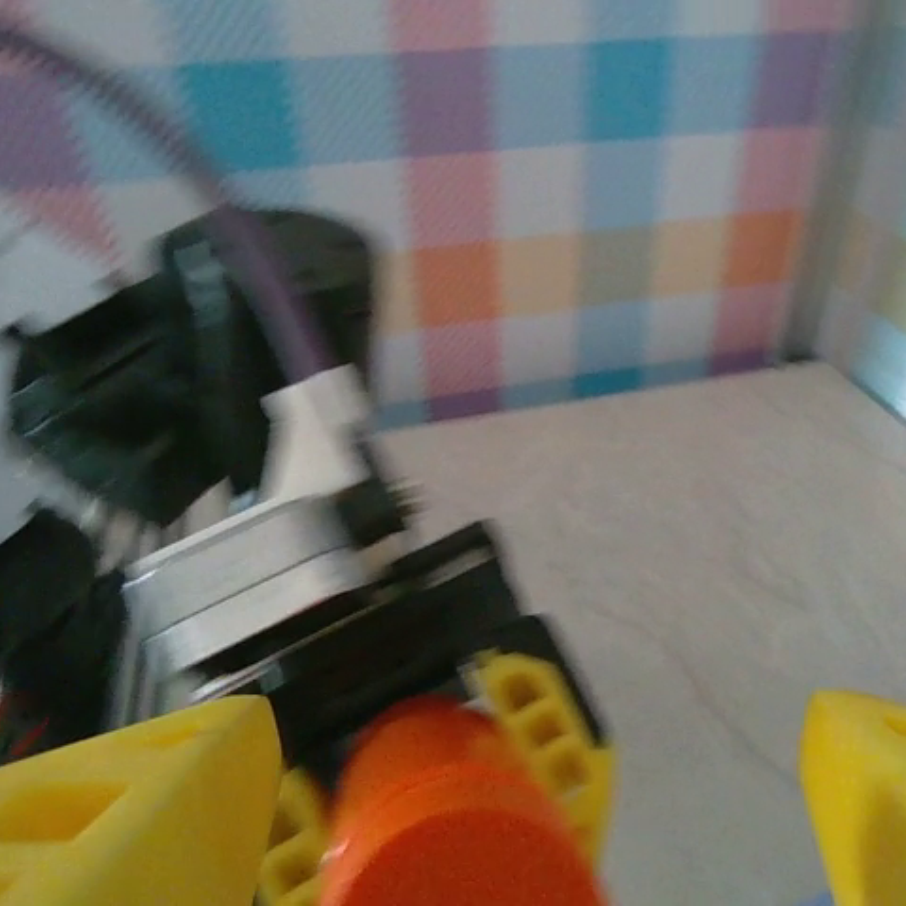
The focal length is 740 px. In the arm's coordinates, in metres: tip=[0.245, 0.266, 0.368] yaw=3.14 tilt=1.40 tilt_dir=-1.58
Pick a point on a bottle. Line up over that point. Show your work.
Bottle: pixel (457, 812)
Where the gripper would land: (530, 872)
Error right in the picture: about -0.012 m
Error up in the picture: about 0.006 m
Picture right, in the arm's axes = (cos(yaw), sin(yaw)) = (cos(3.14), sin(3.14)) = (-1.000, 0.002)
Picture up, in the arm's axes = (-sin(yaw), cos(yaw)) = (-0.002, -1.000)
Move = error right * picture right + error up * picture up = -0.012 * (-1.000, 0.002) + 0.006 * (-0.002, -1.000) = (0.012, -0.006) m
Target = tip + move = (0.245, 0.266) + (0.012, -0.006) = (0.257, 0.260) m
Length of the move = sqrt(0.012^2 + (-0.006)^2) = 0.013 m
Lined up before moving (within 0.02 m)? 0.013 < 0.02, so yes
